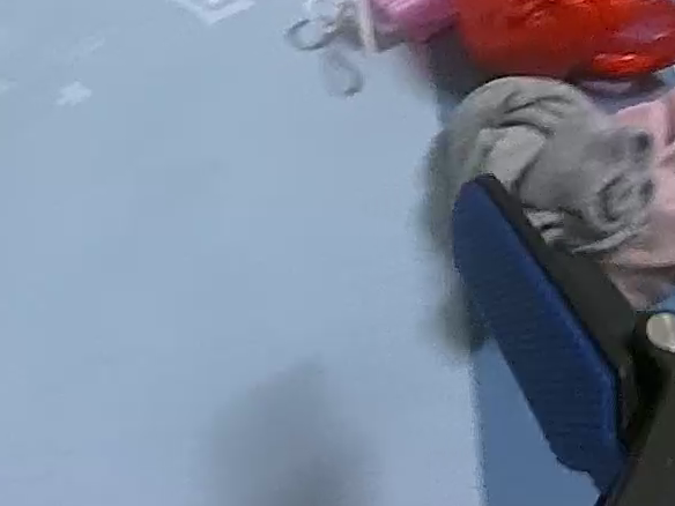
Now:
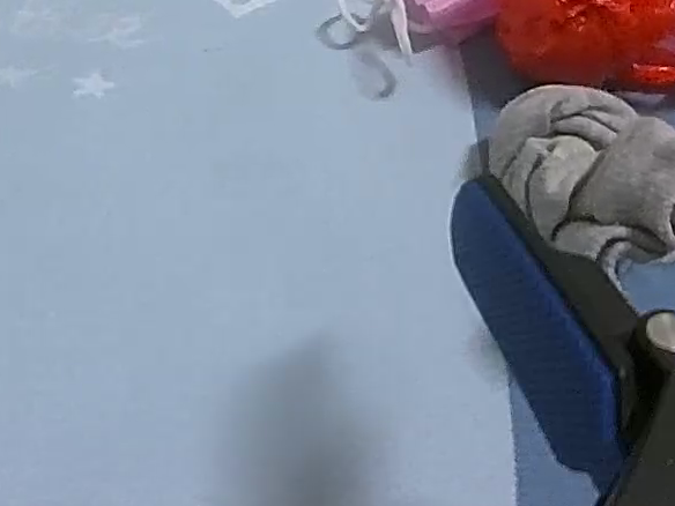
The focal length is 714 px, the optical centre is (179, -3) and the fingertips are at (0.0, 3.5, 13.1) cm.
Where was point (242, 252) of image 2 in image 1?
[215, 251]
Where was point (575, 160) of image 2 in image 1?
[521, 149]
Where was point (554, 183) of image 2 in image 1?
[499, 171]
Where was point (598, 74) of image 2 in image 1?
[560, 65]
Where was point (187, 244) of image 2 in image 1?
[164, 245]
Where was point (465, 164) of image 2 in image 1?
[426, 158]
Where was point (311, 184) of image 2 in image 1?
[279, 182]
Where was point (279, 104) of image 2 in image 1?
[249, 106]
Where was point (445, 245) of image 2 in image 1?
[406, 240]
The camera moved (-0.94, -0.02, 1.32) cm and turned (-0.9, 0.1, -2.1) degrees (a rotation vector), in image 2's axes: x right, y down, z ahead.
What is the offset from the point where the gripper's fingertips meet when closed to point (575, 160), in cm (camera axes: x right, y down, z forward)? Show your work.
Same point in image 1: (521, 149)
Lens distortion: too large to triangulate
Depth by eye: about 15.1 cm
Right of the camera: about 9.6 cm
Down from the camera: about 4.0 cm
Offset = (right, down, depth) - fingertips = (9.6, 4.0, 15.1) - (0.0, 3.5, 13.1) = (9.6, 0.5, 2.0) cm
Is that point where the fingertips would close? no
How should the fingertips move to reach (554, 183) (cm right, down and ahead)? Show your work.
Same point in image 1: (499, 171)
Lens distortion: too large to triangulate
Depth by eye: about 14.9 cm
Right of the camera: about 8.9 cm
Down from the camera: about 4.4 cm
Offset = (right, down, depth) - fingertips = (8.9, 4.4, 14.9) - (0.0, 3.5, 13.1) = (8.9, 0.9, 1.8) cm
Is that point where the fingertips would close? no
